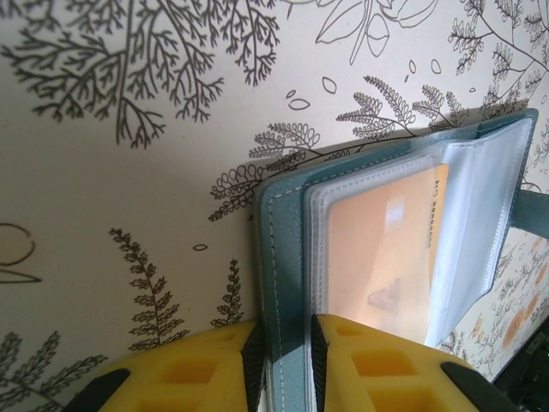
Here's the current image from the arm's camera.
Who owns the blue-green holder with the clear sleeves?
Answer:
Can't tell from the photo
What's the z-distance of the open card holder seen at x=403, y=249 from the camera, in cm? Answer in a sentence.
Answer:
In camera coordinates, the open card holder seen at x=403, y=249 has a depth of 10.9 centimetres.
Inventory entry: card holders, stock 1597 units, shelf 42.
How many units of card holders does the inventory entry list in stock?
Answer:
1597 units
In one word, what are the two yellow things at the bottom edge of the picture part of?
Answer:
Gripper
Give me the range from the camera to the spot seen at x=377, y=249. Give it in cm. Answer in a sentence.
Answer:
Looking through the camera, the spot seen at x=377, y=249 is about 10.0 centimetres away.
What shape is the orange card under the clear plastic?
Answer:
Rectangular with rounded corners
